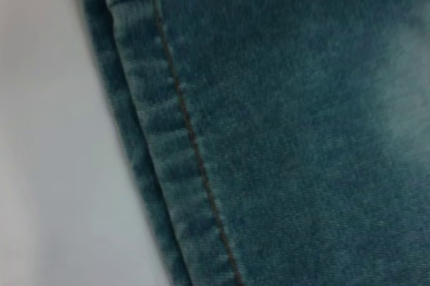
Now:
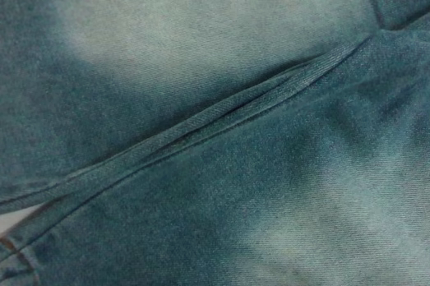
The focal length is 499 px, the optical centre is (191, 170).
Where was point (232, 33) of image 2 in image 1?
out of view
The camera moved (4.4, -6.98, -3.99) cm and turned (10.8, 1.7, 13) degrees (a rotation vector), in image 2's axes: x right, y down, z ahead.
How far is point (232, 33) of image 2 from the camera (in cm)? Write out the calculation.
Same point in image 1: out of view, so can't triangulate
Depth ≈ 28.5 cm
